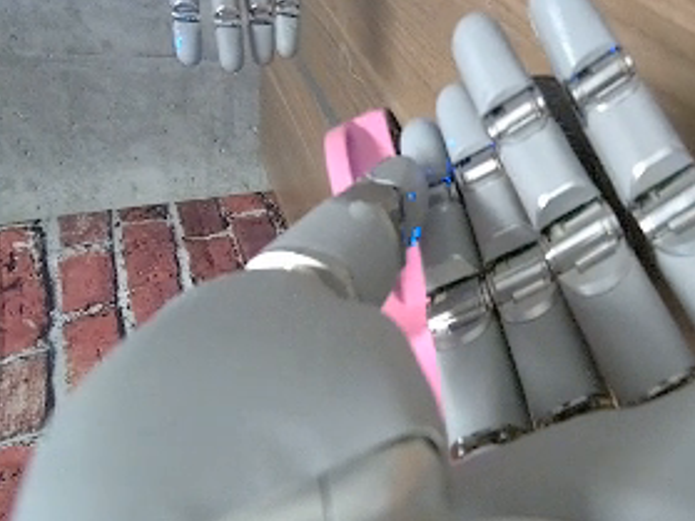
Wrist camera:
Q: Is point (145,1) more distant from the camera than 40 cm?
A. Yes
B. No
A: A
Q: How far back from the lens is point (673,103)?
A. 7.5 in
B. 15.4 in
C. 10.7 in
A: A
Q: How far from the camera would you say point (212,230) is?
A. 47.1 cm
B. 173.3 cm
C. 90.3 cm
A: C
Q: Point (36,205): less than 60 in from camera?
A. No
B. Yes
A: B
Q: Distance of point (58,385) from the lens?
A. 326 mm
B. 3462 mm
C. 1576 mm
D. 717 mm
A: D
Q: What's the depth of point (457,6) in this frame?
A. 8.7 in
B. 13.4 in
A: B
